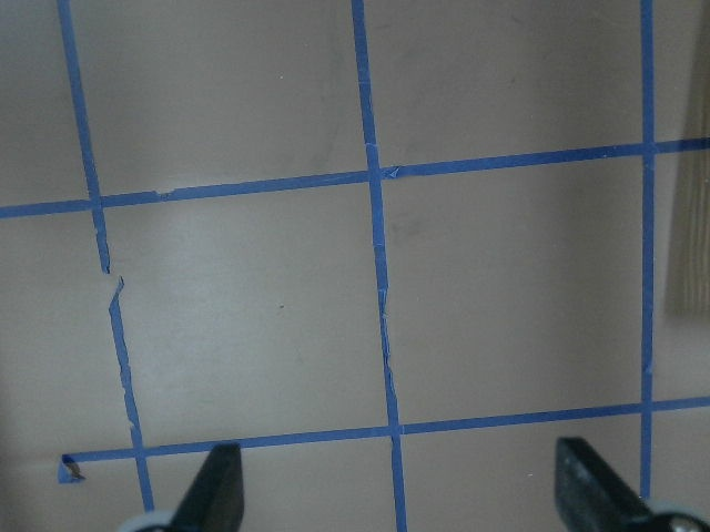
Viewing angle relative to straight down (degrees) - 11 degrees
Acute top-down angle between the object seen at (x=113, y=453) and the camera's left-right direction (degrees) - 4 degrees
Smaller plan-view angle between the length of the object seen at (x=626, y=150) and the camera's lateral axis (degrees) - 5 degrees
